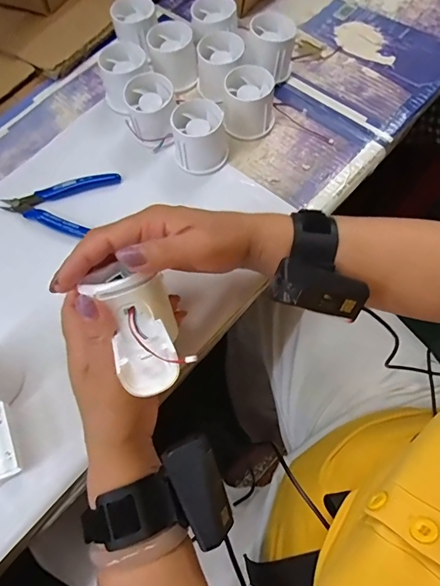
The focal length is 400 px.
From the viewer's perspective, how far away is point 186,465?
276mm

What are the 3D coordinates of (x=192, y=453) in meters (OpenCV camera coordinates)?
(-0.019, 0.111, 0.279)

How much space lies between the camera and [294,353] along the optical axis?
48.6cm

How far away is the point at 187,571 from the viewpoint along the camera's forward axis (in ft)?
0.91

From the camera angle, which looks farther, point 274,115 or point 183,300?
point 274,115

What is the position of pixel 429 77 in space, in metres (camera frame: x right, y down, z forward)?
(0.242, -0.249, 0.464)

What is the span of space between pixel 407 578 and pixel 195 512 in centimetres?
13.4

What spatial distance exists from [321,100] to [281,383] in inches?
13.56

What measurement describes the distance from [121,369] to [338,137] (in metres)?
0.35

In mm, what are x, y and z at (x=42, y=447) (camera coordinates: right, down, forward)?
(-147, 128, 333)

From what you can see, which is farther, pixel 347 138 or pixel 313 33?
pixel 313 33

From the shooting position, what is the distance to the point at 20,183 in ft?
1.40

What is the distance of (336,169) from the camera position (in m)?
0.42

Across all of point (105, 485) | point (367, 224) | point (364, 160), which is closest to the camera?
point (105, 485)

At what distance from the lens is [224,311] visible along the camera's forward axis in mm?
375

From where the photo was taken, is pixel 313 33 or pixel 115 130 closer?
pixel 115 130

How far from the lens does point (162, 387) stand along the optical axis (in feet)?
0.76

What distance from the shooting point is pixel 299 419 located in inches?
20.10

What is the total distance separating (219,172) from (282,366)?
0.25 metres

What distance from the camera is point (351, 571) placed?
21.0 centimetres

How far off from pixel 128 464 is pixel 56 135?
1.210 feet

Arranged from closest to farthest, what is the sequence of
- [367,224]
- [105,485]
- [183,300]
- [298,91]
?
[105,485] < [367,224] < [183,300] < [298,91]

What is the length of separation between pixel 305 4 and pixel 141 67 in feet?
0.86
